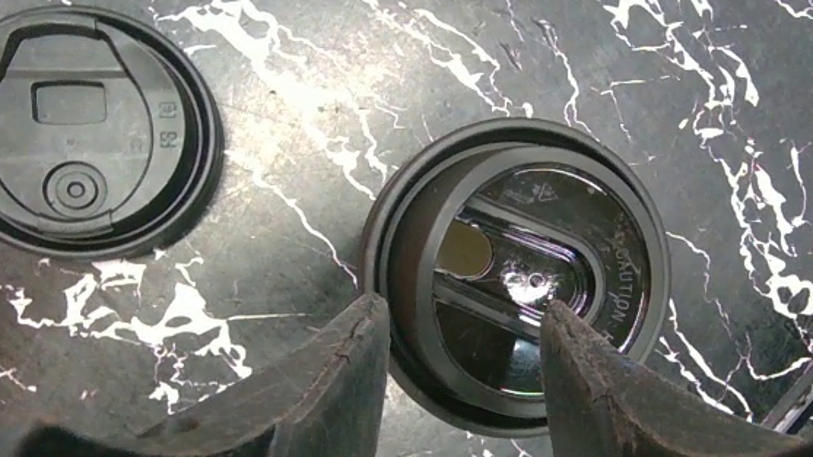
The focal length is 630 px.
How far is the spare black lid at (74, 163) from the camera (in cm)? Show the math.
Physical span: about 8.3 cm
Edges: (71, 257), (81, 7)
Apparent span = sqrt((81 - 71)^2 + (257 - 7)^2) = 250 px
Depth = focal length * physical span / apparent span = 630 * 8.3 / 250 = 20.9 cm
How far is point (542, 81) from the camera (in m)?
0.293
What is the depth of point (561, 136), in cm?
17.5
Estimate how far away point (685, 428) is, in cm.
7.2
